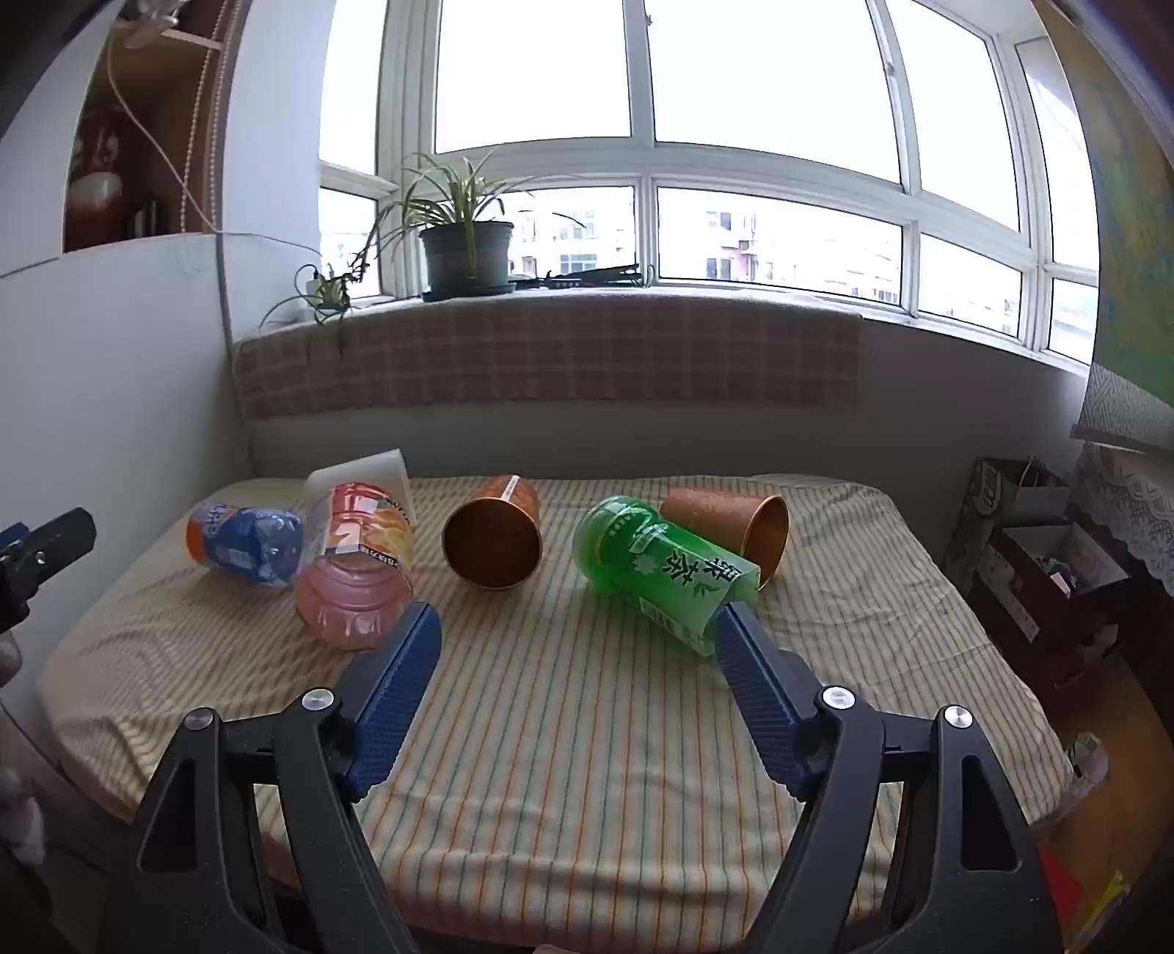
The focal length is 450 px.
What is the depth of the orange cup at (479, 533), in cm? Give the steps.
Real span: about 7.1 cm
Opposite edges: (442, 537), (539, 529)
Apparent span = sqrt((539 - 442)^2 + (537 - 529)^2) = 97 px
Depth = focal length * real span / apparent span = 450 * 7.1 / 97 = 32.9 cm
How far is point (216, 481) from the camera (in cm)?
55.1
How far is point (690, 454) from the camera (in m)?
0.57
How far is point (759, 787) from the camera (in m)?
0.17
